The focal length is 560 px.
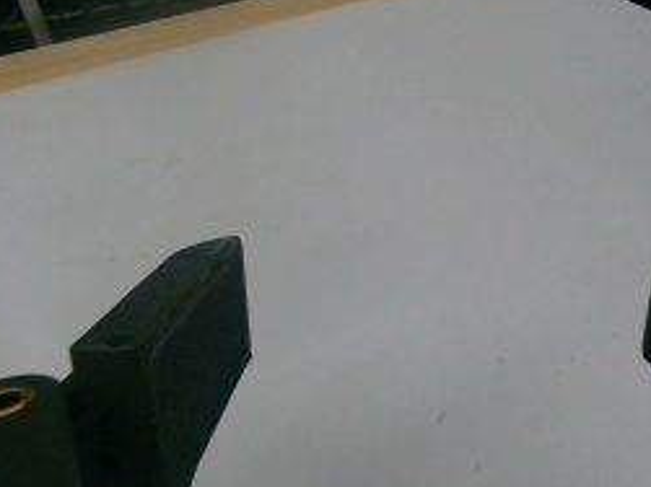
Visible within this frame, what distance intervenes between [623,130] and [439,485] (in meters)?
0.254

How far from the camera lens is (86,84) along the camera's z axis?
1.232 ft

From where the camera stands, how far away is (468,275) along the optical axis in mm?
254

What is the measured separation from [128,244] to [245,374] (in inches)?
3.69

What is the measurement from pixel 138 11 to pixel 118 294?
1.741m

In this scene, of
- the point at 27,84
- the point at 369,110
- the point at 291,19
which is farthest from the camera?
the point at 291,19

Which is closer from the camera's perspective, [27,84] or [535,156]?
[535,156]

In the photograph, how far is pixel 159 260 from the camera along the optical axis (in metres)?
0.268

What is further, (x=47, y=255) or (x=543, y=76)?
(x=543, y=76)

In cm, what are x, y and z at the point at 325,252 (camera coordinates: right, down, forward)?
(0.1, 0.4, 26.8)

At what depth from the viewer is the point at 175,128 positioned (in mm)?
340

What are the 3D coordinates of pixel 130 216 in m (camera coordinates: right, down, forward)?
(-0.094, -0.013, 0.289)

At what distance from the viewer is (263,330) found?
0.782 ft

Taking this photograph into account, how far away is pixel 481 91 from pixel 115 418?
340 mm

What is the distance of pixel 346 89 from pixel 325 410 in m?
0.225

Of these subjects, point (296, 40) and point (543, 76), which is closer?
point (543, 76)

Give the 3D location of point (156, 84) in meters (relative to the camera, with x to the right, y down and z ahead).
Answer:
(-0.106, -0.102, 0.374)

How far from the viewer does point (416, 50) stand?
0.403 meters

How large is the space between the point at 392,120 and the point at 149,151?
141mm

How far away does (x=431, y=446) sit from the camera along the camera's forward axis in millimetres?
200

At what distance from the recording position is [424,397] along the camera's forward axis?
0.213 metres

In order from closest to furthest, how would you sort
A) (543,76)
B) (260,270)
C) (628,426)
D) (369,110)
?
(628,426) → (260,270) → (369,110) → (543,76)

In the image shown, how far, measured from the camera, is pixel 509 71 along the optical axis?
381 mm
